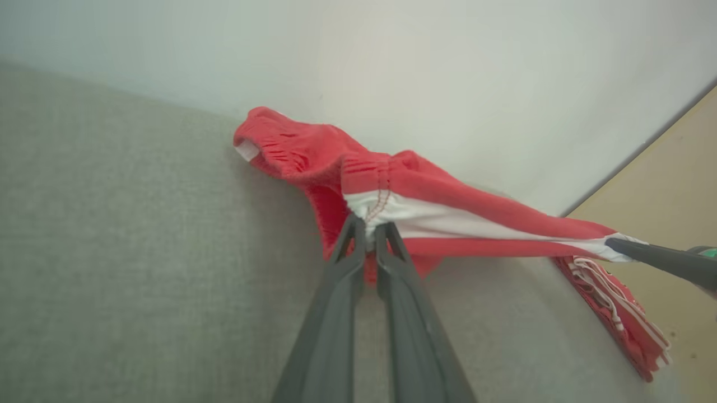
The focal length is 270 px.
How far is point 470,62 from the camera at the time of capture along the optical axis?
0.526 meters

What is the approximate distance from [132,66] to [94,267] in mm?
378

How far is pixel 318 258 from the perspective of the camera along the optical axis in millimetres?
193

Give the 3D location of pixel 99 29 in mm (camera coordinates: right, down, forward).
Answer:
(-329, -229, 317)

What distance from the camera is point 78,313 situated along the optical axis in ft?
0.341

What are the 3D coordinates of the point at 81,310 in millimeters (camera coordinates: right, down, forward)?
(-115, 41, 105)

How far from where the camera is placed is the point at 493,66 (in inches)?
21.51

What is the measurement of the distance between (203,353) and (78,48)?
448 mm

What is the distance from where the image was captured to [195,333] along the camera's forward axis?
0.121m

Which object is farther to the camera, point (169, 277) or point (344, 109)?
point (344, 109)

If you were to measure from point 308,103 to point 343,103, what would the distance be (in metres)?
0.065

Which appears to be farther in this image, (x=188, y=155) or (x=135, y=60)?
(x=135, y=60)

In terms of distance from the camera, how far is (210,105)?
1.389ft

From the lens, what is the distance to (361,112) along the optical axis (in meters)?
0.525

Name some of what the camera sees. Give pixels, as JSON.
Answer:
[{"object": "garment", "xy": [425, 195]}, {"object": "floor", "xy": [671, 184]}]

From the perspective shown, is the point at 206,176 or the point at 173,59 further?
the point at 173,59

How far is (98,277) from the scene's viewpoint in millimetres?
117

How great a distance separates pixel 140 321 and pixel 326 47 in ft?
1.454
